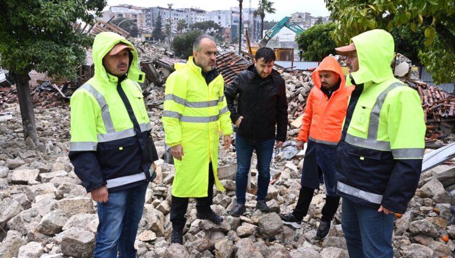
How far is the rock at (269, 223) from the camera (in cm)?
377.3
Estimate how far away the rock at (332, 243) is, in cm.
353.7
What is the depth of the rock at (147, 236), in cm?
370.9
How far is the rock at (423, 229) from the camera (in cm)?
371.7
